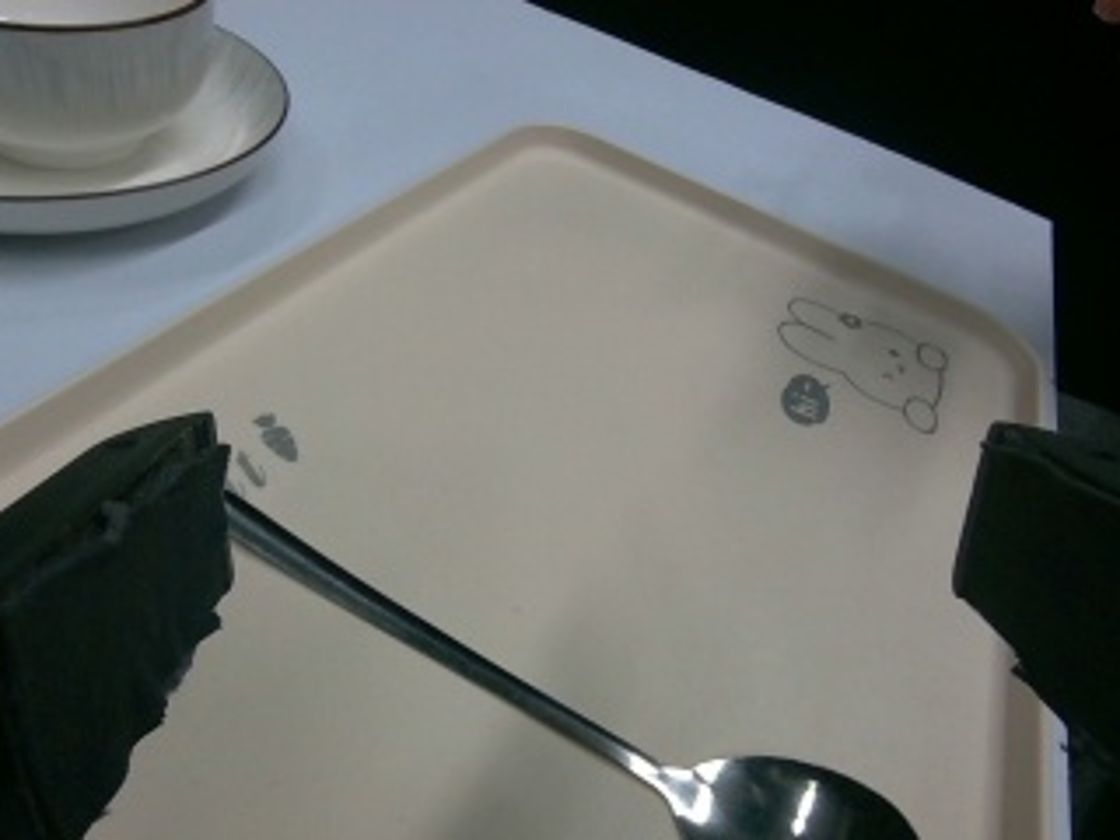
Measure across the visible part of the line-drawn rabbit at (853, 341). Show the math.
True size ~ 7.3 cm
Edges: (789, 301), (941, 396)
Size in pixels = sqrt((941 - 789)**2 + (396 - 301)**2) = 179 px
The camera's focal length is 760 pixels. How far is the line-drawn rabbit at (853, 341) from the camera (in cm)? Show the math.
Distance from the camera = focal length * true size / size in pixels = 760 * 7.3 / 179 = 31.0 cm
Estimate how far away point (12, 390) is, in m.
0.21
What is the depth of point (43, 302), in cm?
24.2
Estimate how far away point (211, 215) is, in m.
0.30
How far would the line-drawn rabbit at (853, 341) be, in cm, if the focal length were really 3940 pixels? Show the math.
Distance from the camera = focal length * true size / size in pixels = 3940 * 7.3 / 179 = 160.7 cm
